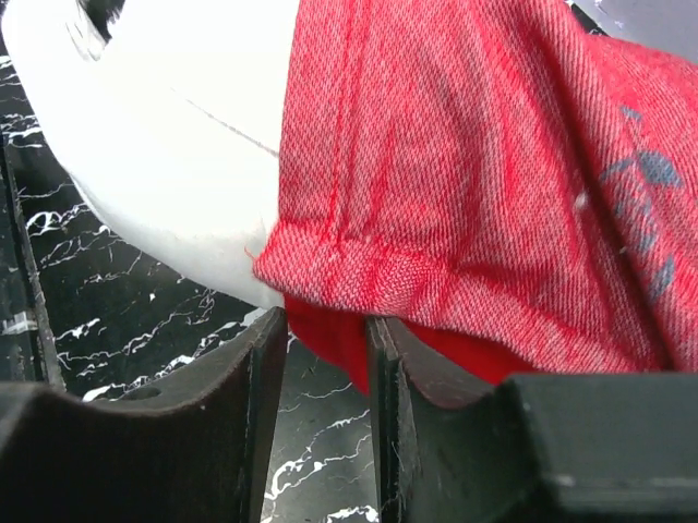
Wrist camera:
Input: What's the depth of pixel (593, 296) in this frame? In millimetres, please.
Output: around 131 millimetres
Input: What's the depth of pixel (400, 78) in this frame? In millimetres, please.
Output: around 127 millimetres
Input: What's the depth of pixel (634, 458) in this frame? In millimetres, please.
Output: around 31 millimetres
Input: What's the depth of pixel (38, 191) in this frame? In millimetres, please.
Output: around 459 millimetres
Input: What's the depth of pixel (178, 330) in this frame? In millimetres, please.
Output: around 397 millimetres
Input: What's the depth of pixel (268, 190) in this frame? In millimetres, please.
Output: around 130 millimetres
